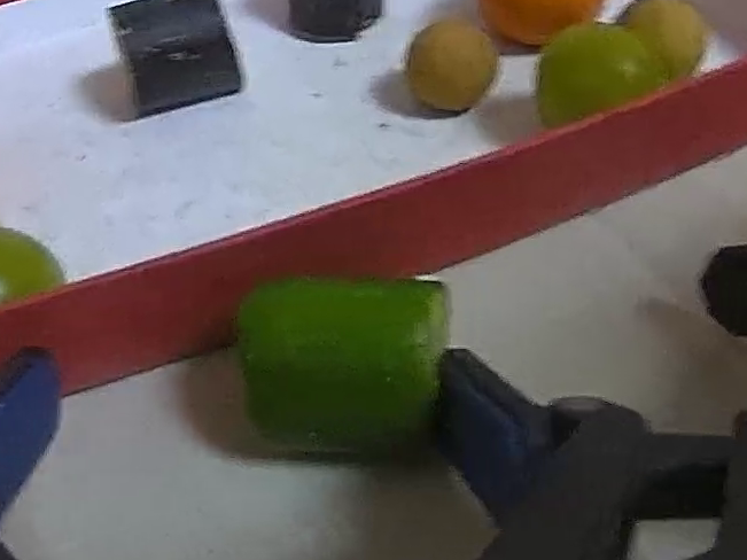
Q: Planning a pinch grasp on the green fruit at x=339, y=362: how wide is it in cm? Just the number.
A: 3.4
